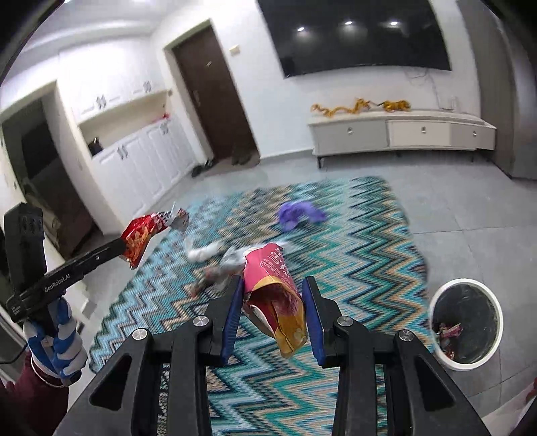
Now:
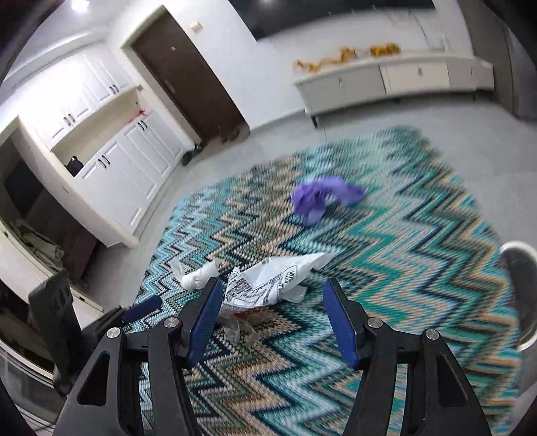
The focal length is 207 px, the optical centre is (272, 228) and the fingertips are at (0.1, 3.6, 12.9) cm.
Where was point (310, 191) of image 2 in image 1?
[291, 208]
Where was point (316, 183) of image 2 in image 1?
[295, 204]
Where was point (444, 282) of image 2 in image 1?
[367, 299]
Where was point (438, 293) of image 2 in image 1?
[360, 306]
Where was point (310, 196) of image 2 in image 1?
[290, 212]
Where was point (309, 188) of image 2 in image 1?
[290, 207]
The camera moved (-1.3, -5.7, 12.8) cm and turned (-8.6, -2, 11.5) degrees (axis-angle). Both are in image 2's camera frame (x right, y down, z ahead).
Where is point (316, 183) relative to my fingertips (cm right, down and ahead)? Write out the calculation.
Same point in image 1: (295, 204)
Lens distortion: too large to triangulate
Depth ≈ 24.1 cm
Right of the camera ≈ 5.3 cm
Down from the camera ≈ -5.4 cm
Offset = (right, down, depth) - fingertips = (5.3, -5.4, 24.1) - (0.1, 3.6, 12.9) = (5.2, -9.0, 11.2) cm
Would closing now pinch that exact spot? no
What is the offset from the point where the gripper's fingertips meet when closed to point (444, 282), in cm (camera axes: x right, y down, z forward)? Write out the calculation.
Same point in image 1: (367, 299)
Lens distortion: too large to triangulate
Depth ≈ 14.0 cm
Right of the camera ≈ 16.2 cm
Down from the camera ≈ 5.1 cm
Offset = (right, down, depth) - fingertips = (16.2, 5.1, 14.0) - (0.1, 3.6, 12.9) = (16.1, 1.5, 1.1) cm
Would closing now pinch that exact spot? no
